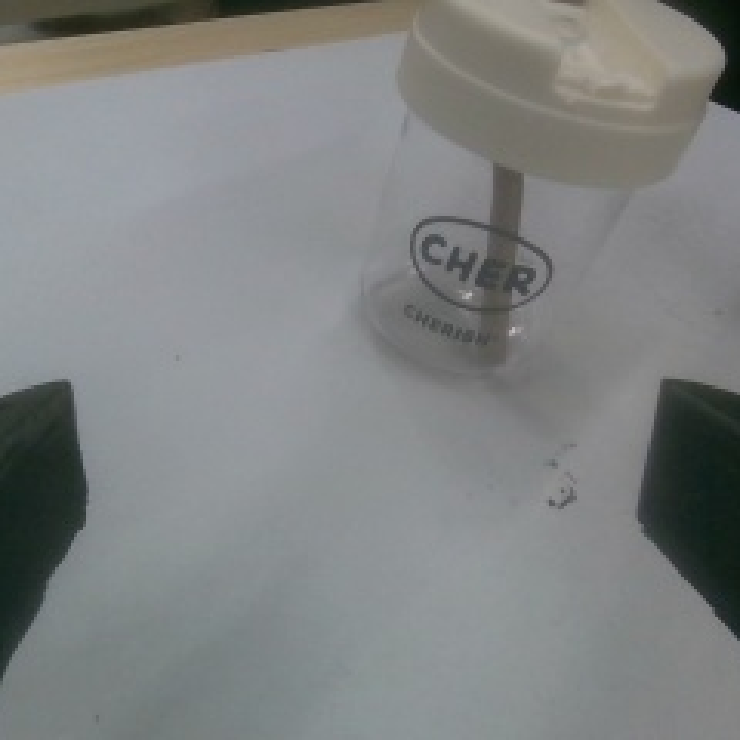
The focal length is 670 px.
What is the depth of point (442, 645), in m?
0.166
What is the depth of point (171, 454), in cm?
19.2
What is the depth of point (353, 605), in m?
0.170
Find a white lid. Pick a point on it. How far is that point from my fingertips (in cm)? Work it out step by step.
Where the fingertips would meet: at (357, 408), depth ≈ 11.2 cm
White lid: at (562, 84), depth ≈ 15.4 cm
Forward = object depth - fingertip depth = 15.4 - 11.2 = 4.2 cm
Right of the fingertips ≈ 5.2 cm
Down from the fingertips ≈ -7.3 cm
Distance = √(forward² + right² + down²) = √(4.2² + 5.2² + (-7.3)²) = 9.9 cm
